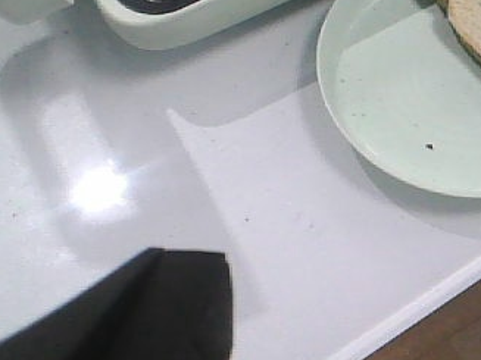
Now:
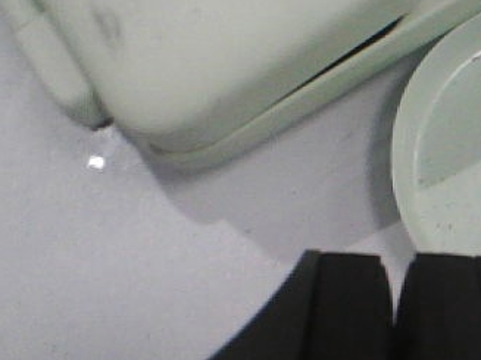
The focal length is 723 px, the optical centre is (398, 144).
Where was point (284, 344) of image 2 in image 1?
on the gripper
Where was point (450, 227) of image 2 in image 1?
[364, 115]
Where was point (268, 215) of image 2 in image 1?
[211, 103]
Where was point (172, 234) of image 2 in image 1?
[126, 115]
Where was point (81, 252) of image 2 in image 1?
[45, 125]
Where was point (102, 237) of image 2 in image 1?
[64, 115]
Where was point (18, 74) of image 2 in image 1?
out of view
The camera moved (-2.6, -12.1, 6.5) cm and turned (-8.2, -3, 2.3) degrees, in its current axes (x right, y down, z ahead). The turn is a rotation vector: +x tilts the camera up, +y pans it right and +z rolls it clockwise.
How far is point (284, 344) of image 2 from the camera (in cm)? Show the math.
Match in image 1: it moves with the camera, so can't triangulate
Depth ≈ 8.8 cm
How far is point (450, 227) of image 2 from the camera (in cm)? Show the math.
Match in image 1: (364, 115)
Lens distortion: small
With the camera's turn undone = (364, 115) rotated by (8.2, 3, -2.3) degrees = (398, 11)
Disparity in y = 11 − 227 = -216 px
Pixels from centre = 11 − 144 = -133 px
Depth = (focal length × move down − pixels from centre × move ahead) / disparity = (723 × (-12.1) − (-133) × 6.5) / (-216) = (-8748.3 − (-864.5)) / (-216) = -7883.8 / (-216) = 36.5 cm
